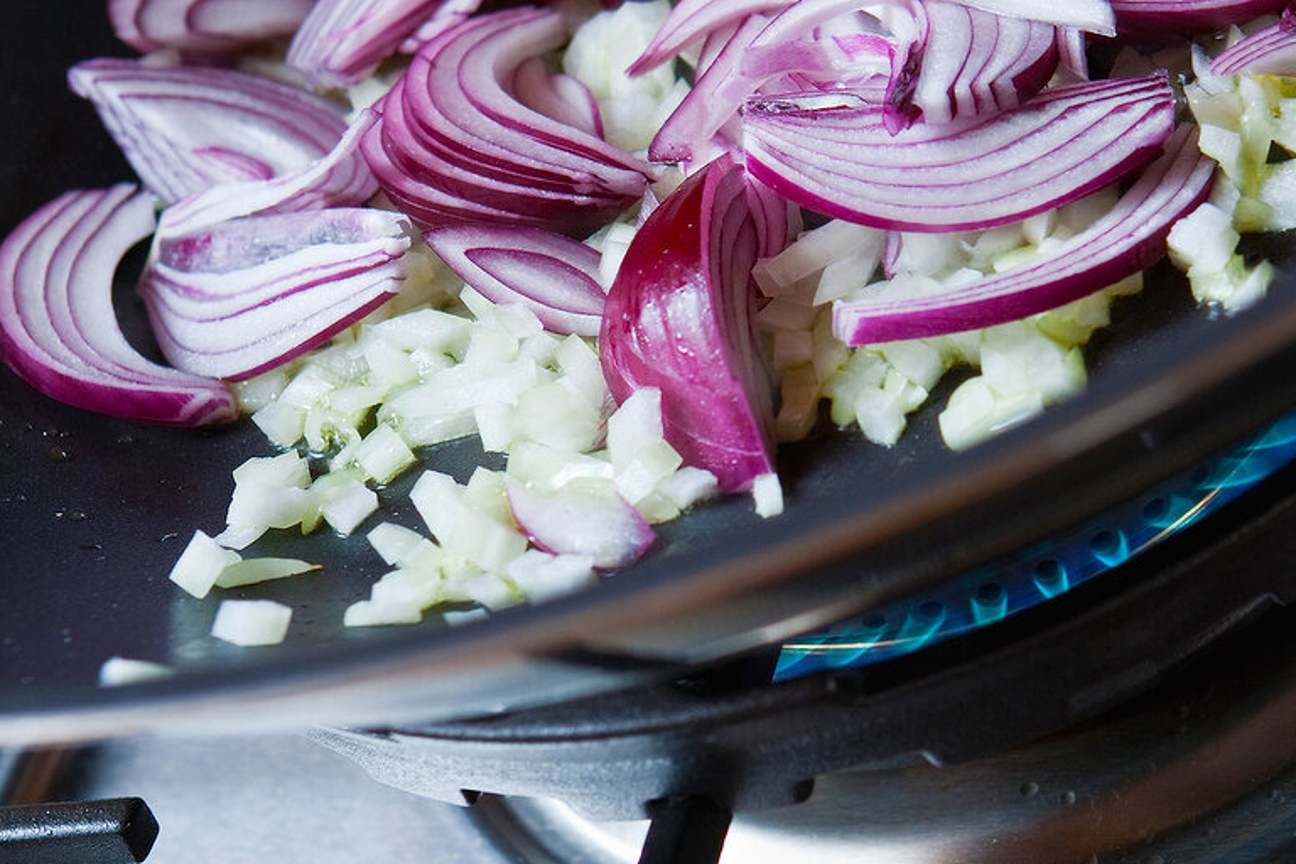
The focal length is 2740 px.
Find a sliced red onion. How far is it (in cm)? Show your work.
Pixel: (955, 154)
Edge pixels: (748, 169), (1168, 135)
Size in the image = √((1168 − 748)² + (169 − 135)²) = 421 px
Actual size ≈ 5.7 cm
Depth = focal length × actual size / size in the image = 2740 × 5.7 / 421 = 37.1 cm
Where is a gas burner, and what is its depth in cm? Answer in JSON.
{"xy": [1094, 775], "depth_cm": 38.1}
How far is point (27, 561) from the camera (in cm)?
37.7
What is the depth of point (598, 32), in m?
0.446
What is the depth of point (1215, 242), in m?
0.360
